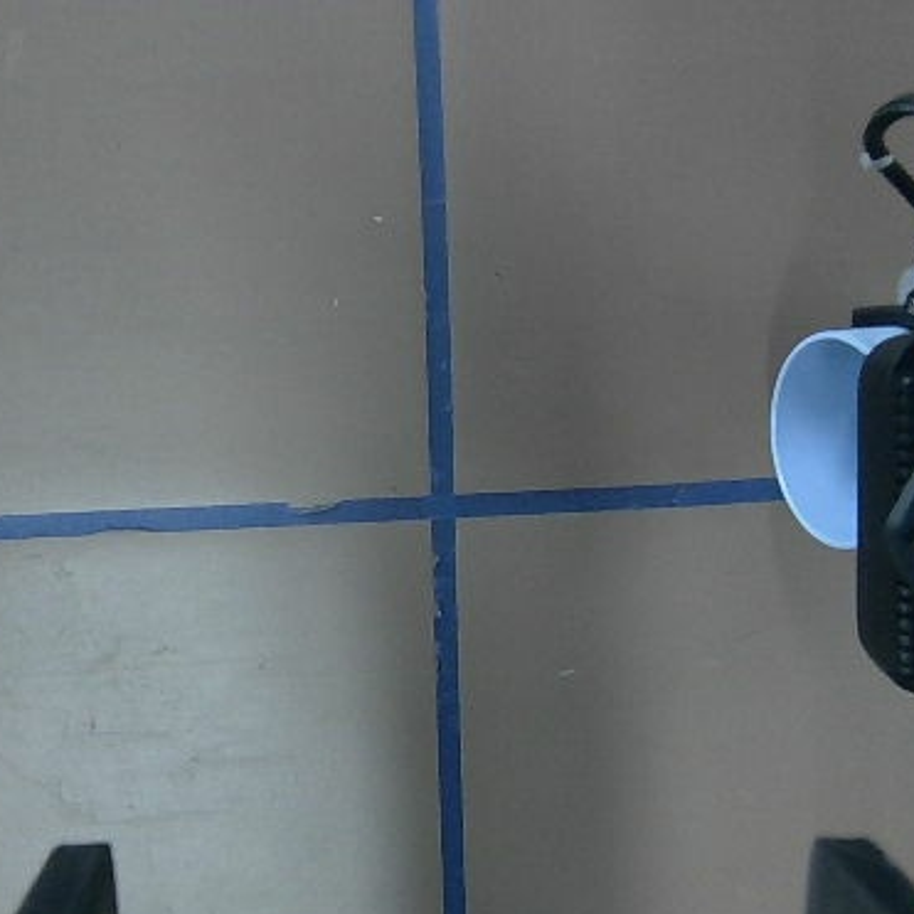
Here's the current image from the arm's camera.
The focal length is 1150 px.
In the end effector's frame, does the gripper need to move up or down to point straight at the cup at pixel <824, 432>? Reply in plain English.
In the gripper frame, pointing straight at the cup at pixel <824, 432> requires the gripper to move up.
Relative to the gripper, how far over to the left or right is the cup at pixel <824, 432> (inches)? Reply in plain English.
With respect to the gripper tips, the lateral displacement of the cup at pixel <824, 432> is 6.1 in right.
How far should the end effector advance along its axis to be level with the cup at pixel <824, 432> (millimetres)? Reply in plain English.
The along-axis distance from the fingertips to the cup at pixel <824, 432> works out to 308 mm.
